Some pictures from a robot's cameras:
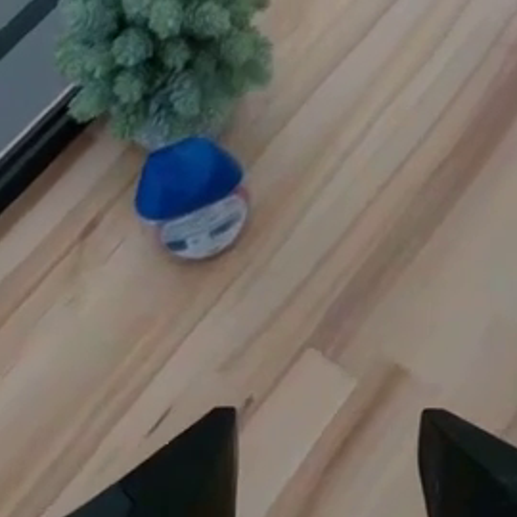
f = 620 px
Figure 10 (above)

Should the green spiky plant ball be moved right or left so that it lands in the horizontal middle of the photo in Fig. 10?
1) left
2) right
2) right
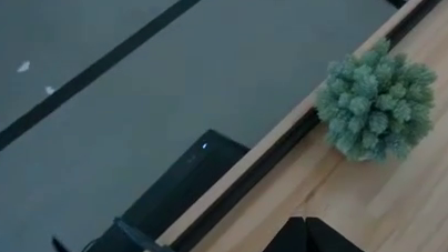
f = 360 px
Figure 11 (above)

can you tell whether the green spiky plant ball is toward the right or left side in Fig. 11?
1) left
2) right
2) right
